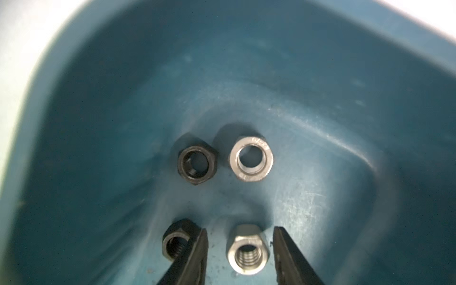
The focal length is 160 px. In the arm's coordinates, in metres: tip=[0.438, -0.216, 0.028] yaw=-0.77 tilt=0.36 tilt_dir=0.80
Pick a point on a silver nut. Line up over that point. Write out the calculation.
Silver nut: pixel (246, 252)
Spot straight below the gripper: (235, 233)
Error right in the picture ~ 0.006 m
Error up in the picture ~ -0.015 m
Picture right, in the arm's axes = (cos(yaw), sin(yaw)) = (cos(-0.77), sin(-0.77)) = (0.718, -0.696)
Picture up, in the arm's axes = (-sin(yaw), cos(yaw)) = (0.696, 0.718)
Move = error right * picture right + error up * picture up = 0.006 * (0.718, -0.696) + (-0.015) * (0.696, 0.718) = (-0.006, -0.015) m
New position = tip + move = (0.438, -0.216) + (-0.006, -0.015) = (0.432, -0.231) m
Distance to move = sqrt((-0.006)**2 + (-0.015)**2) = 0.016 m
Lined up already (within 0.02 m)? 0.016 < 0.02, so yes
